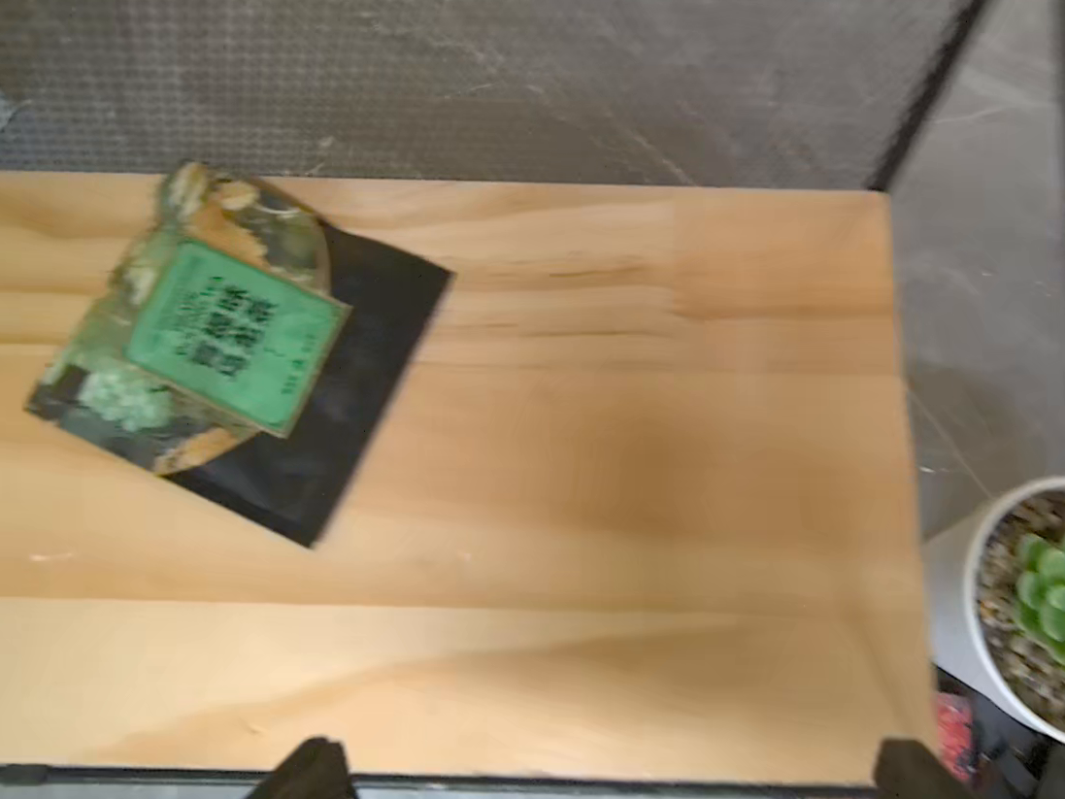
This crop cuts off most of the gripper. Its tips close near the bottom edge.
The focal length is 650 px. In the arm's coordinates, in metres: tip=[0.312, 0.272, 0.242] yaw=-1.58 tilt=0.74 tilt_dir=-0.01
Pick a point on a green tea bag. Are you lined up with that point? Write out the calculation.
Green tea bag: at (215, 320)
Where the gripper would land if lowered straight down: (604, 705)
Gap right in the image ≈ -0.106 m
Gap up in the image ≈ 0.090 m
Image right, in the arm's axes = (cos(yaw), sin(yaw)) = (cos(-1.58), sin(-1.58)) = (-0.009, -1.000)
Image up, in the arm's axes = (-sin(yaw), cos(yaw)) = (1.000, -0.009)
Move = gap right * image right + gap up * image up = -0.106 * (-0.009, -1.000) + 0.090 * (1.000, -0.009) = (0.091, 0.105) m
Goal = tip + move = (0.312, 0.272) + (0.091, 0.105) = (0.403, 0.377) m
Distance to move = sqrt(0.091^2 + 0.105^2) = 0.139 m
Lined up (within 0.02 m)? 0.139 >= 0.02, so no
